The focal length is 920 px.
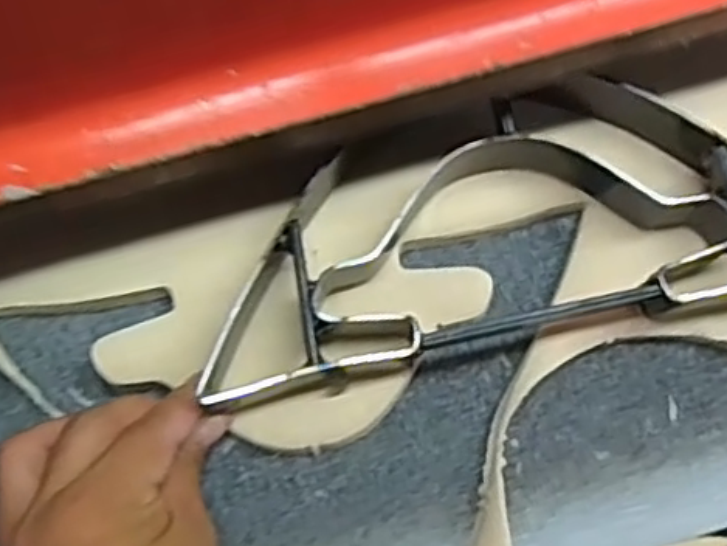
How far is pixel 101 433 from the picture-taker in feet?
1.097

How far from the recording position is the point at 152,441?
328 mm

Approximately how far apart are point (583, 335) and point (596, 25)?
0.124 m

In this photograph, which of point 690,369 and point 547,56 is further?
point 690,369

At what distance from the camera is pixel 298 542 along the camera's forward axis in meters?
0.366

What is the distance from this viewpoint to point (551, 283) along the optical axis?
40.1 centimetres

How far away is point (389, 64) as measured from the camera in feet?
1.091

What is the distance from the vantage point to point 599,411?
38.6cm

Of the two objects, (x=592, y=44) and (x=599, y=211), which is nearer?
(x=592, y=44)

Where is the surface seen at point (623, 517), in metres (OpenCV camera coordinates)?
(0.104, 0.098, 0.371)

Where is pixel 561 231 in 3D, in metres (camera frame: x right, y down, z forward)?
(0.087, -0.018, 0.409)

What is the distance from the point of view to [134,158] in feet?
1.050

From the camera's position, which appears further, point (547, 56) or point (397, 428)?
point (397, 428)

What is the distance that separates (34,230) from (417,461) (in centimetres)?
18.5

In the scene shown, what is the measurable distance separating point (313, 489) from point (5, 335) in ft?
0.487

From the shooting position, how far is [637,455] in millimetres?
380

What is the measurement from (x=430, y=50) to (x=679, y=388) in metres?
0.177

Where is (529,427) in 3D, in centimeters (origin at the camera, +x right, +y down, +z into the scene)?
(6.9, 6.4, 38.2)

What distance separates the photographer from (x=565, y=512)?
1.217ft

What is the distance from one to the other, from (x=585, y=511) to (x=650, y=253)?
0.111 metres

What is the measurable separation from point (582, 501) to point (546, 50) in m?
0.178
